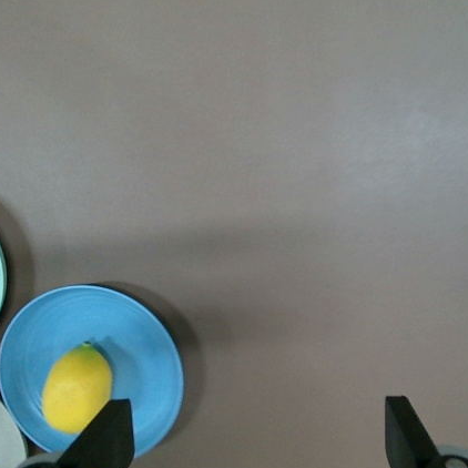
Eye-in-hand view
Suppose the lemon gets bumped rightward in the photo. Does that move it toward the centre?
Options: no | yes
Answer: yes
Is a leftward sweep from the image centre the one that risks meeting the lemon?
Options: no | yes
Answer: yes
